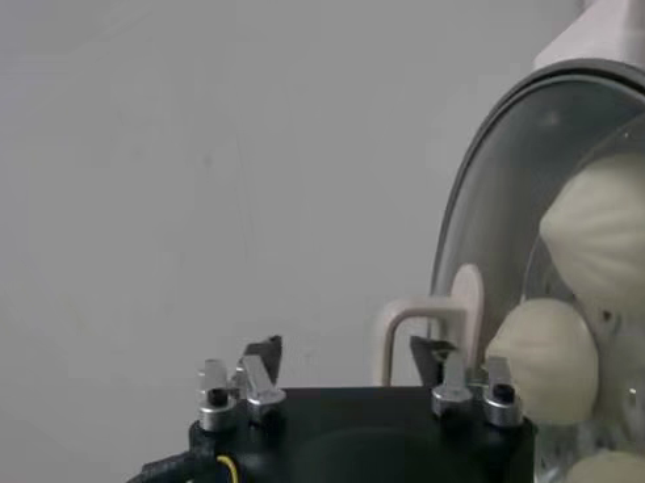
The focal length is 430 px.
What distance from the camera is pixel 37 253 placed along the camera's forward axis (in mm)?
525

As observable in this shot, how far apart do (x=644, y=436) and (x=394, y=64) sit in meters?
0.441

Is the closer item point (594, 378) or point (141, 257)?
point (594, 378)

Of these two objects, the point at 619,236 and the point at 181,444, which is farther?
the point at 181,444

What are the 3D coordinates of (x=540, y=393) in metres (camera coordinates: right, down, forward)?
(0.126, 0.087, 0.247)

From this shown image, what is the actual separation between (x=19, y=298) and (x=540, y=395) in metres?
0.571

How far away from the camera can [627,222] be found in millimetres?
194

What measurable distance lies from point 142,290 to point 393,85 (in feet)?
1.280

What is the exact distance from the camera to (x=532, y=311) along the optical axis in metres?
0.268

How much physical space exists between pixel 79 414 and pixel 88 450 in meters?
0.047

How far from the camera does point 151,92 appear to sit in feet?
1.712

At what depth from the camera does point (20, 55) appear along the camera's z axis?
52.1 centimetres

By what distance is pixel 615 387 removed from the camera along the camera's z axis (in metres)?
0.229

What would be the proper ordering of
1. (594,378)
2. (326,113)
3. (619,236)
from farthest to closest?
(326,113), (594,378), (619,236)

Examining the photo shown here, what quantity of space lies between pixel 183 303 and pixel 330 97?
304 millimetres

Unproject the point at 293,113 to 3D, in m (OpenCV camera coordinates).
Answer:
(-0.034, -0.152, 0.519)

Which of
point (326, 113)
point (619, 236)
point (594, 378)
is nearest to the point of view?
point (619, 236)

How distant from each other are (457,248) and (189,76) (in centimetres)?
38.4

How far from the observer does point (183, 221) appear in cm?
52.3

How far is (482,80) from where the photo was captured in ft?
1.707

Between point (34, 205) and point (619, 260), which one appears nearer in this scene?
point (619, 260)

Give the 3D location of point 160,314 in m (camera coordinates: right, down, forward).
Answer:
(-0.197, 0.089, 0.524)

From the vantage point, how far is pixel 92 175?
0.526 m
